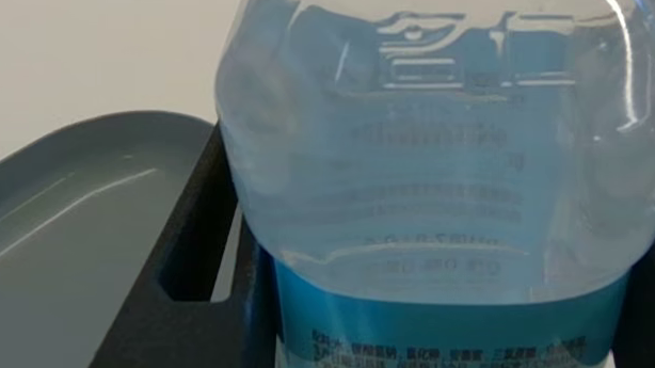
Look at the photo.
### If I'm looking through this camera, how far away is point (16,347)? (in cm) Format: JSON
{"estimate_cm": 21.7}

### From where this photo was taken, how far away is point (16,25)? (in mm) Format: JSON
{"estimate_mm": 369}

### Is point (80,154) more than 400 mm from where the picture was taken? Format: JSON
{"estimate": false}

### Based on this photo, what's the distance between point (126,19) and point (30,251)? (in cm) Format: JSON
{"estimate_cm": 16.8}

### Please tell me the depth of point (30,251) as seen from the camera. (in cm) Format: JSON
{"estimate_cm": 24.3}

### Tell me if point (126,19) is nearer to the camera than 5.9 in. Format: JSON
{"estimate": false}

